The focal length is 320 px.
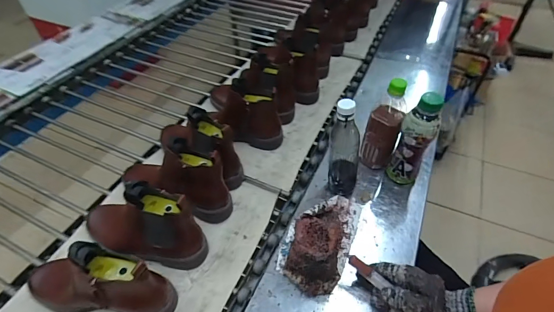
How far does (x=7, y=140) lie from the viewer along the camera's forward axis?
0.821m

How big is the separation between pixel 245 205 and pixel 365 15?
36.59 inches

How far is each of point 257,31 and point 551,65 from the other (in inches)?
87.20

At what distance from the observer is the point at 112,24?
1.200m

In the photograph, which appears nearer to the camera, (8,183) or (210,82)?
(8,183)

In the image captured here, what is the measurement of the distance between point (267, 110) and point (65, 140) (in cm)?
53.3

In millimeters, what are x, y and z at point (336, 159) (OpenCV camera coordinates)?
(119, 7, 641)

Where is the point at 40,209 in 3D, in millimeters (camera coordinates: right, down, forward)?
(-502, 113, 680)

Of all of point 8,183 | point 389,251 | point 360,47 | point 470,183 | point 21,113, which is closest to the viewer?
point 389,251

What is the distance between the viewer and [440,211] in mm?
1415

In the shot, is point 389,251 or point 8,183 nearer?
point 389,251

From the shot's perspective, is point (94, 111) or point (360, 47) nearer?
point (94, 111)

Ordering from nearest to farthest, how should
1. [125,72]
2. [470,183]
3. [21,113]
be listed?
1. [21,113]
2. [125,72]
3. [470,183]

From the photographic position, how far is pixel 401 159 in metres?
0.636

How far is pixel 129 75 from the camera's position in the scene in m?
1.029

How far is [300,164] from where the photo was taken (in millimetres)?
756

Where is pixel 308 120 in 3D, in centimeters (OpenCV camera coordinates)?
(8.3, -9.6, 85.9)

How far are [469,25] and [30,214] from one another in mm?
1629

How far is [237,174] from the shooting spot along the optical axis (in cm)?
68.2

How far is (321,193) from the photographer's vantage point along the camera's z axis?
66.8cm

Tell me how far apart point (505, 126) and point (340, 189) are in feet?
5.522

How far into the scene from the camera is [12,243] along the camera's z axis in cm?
63.0

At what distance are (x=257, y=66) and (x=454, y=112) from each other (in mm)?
1024
